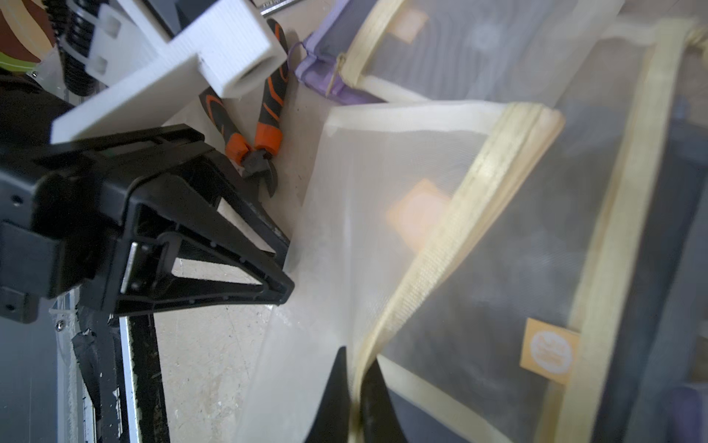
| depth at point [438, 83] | 14 centimetres |
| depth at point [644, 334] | 10 centimetres |
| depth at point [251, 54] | 9 centimetres |
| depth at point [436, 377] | 12 centimetres |
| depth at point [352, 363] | 8 centimetres |
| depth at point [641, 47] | 13 centimetres |
